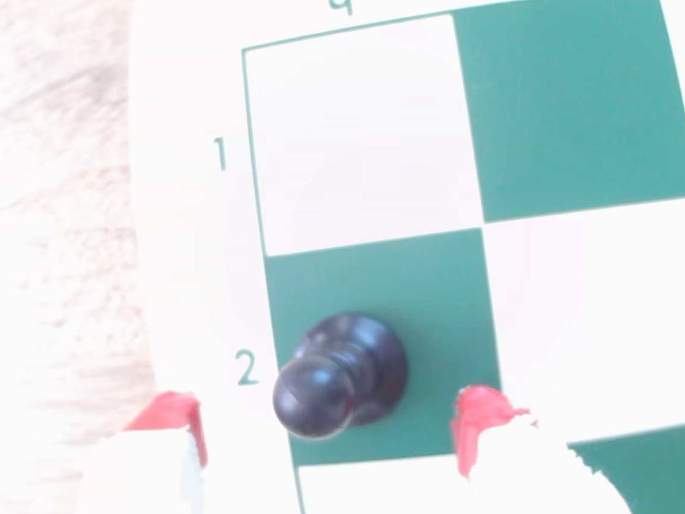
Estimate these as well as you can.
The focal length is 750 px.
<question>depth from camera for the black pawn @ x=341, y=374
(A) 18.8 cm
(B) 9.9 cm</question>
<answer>B</answer>
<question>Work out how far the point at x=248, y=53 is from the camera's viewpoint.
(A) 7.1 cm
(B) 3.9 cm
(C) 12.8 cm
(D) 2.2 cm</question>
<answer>C</answer>
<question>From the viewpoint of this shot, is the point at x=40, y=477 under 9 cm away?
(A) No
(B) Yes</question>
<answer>A</answer>
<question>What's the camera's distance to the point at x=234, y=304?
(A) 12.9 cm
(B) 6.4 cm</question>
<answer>A</answer>
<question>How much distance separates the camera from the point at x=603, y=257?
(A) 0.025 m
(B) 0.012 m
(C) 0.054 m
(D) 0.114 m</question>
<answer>D</answer>
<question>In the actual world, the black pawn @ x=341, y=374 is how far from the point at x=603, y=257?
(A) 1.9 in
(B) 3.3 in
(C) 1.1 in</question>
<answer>A</answer>
